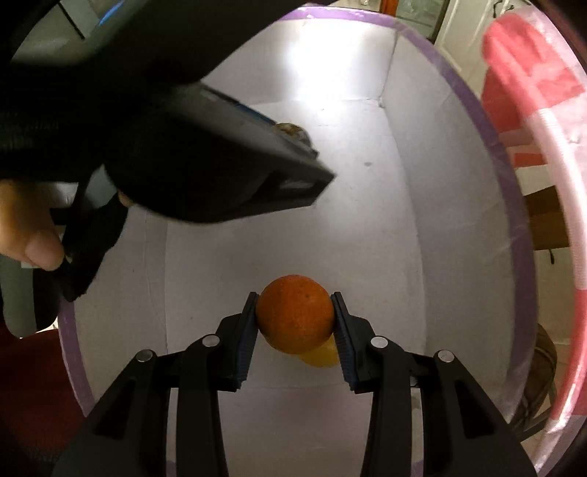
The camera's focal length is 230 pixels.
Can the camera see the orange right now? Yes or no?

Yes.

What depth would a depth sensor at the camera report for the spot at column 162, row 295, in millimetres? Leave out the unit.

184

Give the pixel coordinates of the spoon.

Spoon not found.

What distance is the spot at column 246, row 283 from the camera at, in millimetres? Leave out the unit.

186

